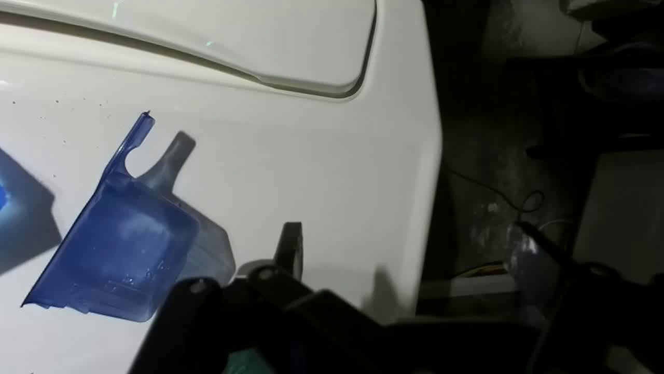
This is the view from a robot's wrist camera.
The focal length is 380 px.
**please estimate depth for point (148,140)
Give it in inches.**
Roughly 10.7 inches.

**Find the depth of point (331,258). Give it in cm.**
Roughly 33.2 centimetres.

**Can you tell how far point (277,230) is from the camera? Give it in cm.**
Roughly 31.3 centimetres.

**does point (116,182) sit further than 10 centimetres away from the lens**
Yes.

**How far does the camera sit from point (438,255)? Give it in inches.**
Roughly 56.6 inches.

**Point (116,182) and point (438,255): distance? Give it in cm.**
Roughly 132.7 centimetres.

